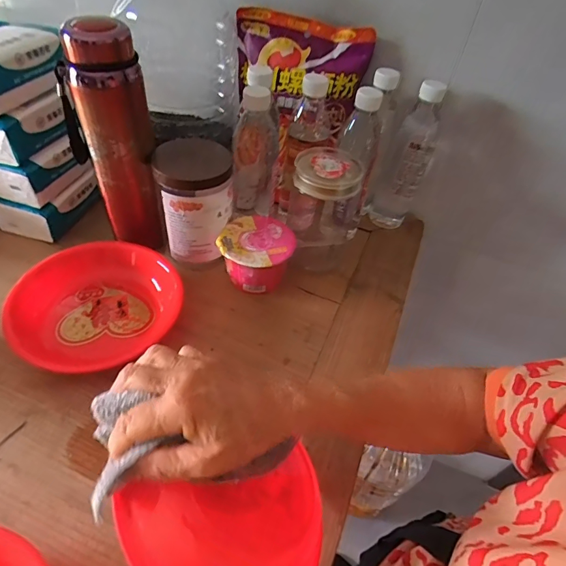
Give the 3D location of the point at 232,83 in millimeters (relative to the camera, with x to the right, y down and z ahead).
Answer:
(-77, -303, 613)

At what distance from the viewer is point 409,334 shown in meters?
0.948

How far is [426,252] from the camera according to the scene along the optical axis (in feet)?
2.564

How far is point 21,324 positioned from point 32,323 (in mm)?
12

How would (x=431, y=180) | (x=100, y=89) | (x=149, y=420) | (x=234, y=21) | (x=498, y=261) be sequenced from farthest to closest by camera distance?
(x=498, y=261) → (x=431, y=180) → (x=234, y=21) → (x=100, y=89) → (x=149, y=420)

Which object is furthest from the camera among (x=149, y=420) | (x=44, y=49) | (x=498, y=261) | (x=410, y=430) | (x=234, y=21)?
(x=498, y=261)

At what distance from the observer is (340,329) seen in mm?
522

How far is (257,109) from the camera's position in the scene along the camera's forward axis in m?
0.469

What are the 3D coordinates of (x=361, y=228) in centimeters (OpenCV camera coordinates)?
(12.8, -8.9, 65.9)

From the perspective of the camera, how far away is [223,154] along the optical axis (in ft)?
1.698

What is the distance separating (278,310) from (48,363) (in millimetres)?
269

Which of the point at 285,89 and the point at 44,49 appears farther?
the point at 285,89

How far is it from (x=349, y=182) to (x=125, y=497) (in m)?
0.390

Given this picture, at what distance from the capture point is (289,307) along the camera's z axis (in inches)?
21.31

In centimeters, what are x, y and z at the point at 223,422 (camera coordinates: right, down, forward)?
(-3.9, 9.1, 26.2)

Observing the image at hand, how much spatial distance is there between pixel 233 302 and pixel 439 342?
1.945 feet

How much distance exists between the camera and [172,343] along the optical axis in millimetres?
480

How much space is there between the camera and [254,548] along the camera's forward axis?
278 millimetres

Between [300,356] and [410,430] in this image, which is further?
[300,356]

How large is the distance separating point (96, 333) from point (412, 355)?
74.6cm

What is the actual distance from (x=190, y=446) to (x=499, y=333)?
777 mm

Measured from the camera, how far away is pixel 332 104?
57.3 centimetres
